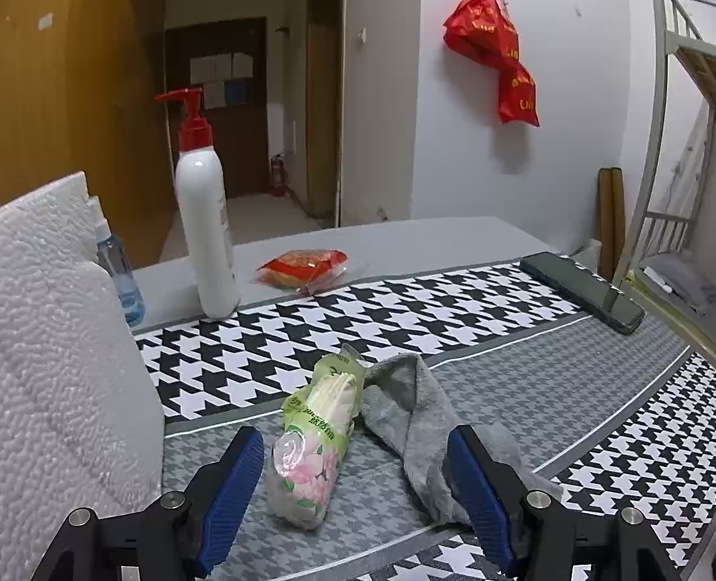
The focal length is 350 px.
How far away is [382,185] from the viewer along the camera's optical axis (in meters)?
1.57

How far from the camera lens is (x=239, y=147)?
3350mm

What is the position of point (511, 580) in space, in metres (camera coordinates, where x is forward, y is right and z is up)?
(0.109, 0.076, -0.134)

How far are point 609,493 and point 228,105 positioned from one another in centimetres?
389.2

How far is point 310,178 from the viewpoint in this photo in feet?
8.92

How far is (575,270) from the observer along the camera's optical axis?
382 mm

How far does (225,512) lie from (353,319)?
0.23 metres

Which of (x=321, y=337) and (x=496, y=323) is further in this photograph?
(x=496, y=323)

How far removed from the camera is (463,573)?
11.6 cm

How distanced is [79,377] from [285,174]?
3686 millimetres

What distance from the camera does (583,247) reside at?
1.76 m

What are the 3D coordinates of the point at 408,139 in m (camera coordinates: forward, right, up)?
(1.280, 0.200, 0.606)

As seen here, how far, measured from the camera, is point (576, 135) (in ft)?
4.88

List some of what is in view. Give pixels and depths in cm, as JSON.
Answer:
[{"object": "grey sock", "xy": [420, 433], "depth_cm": 17.7}, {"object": "tissue pack", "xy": [313, 455], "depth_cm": 14.1}]

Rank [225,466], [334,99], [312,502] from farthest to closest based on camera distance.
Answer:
[334,99] → [312,502] → [225,466]

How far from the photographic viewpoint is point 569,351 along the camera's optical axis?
0.26 m

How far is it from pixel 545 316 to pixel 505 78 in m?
1.34

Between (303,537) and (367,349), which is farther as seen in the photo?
(367,349)
